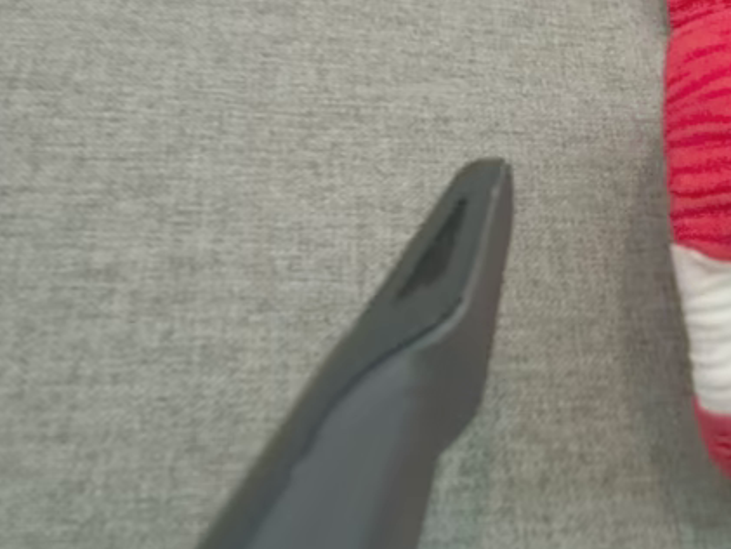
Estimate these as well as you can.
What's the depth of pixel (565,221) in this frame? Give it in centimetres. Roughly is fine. About 15 centimetres.
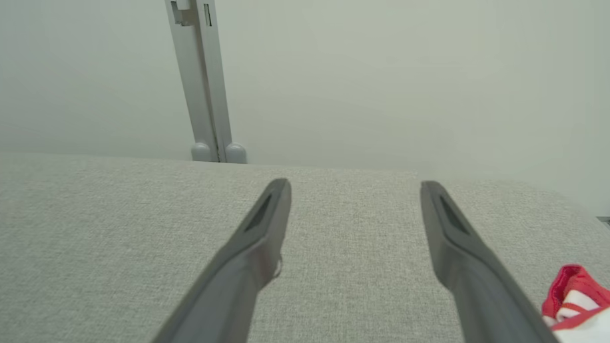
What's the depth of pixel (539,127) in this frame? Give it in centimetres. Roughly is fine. About 63 centimetres.
